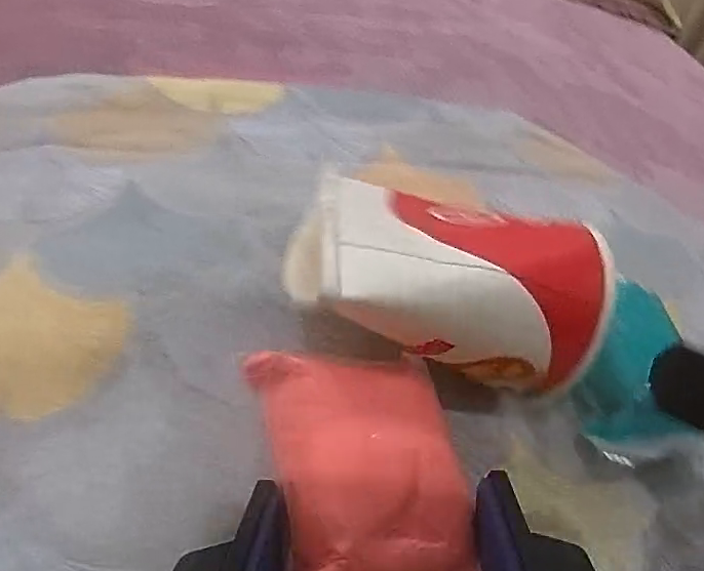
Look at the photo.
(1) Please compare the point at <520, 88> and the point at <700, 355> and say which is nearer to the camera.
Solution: The point at <700, 355>
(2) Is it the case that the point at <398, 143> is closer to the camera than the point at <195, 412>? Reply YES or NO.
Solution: NO
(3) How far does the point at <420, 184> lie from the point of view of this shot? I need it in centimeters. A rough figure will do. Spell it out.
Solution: Twenty-four centimetres
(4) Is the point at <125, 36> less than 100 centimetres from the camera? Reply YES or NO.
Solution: YES
